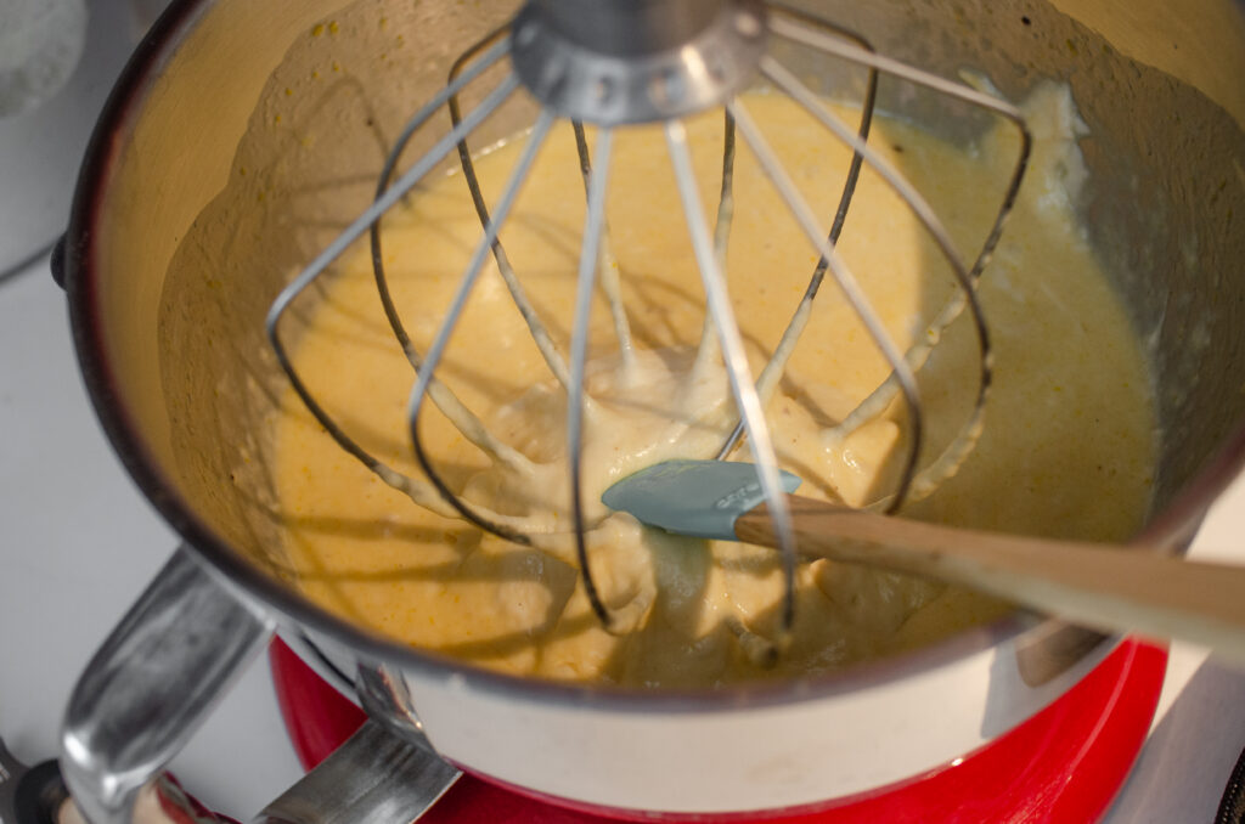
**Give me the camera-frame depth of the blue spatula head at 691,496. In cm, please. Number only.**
35.9

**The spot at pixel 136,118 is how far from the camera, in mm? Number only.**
360

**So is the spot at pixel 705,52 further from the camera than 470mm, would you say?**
No.

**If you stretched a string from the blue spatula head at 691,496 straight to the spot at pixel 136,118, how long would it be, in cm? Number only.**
13.6

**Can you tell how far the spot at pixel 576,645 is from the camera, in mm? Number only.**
380

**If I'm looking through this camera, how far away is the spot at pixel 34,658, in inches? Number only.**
16.8

